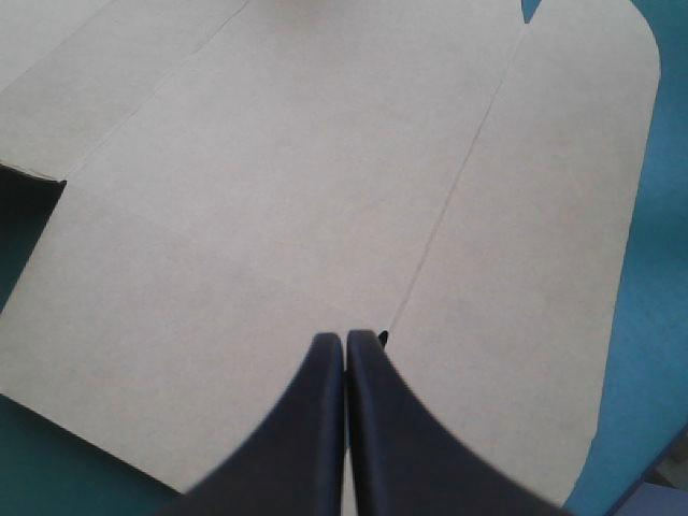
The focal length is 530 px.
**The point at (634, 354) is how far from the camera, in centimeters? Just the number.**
24.9

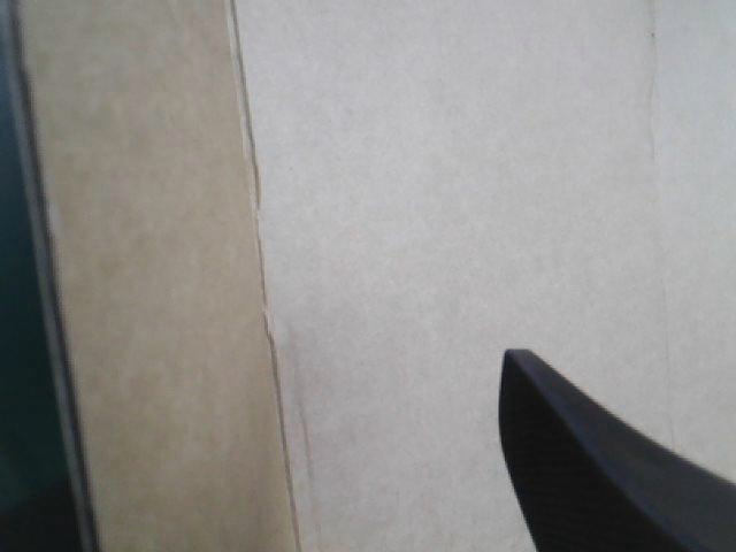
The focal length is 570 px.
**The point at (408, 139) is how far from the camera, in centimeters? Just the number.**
19.6

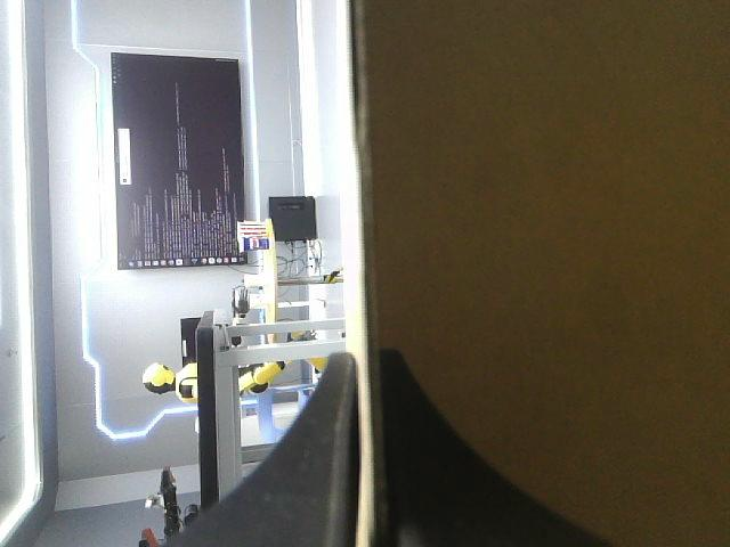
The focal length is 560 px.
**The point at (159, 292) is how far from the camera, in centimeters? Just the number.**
472.9

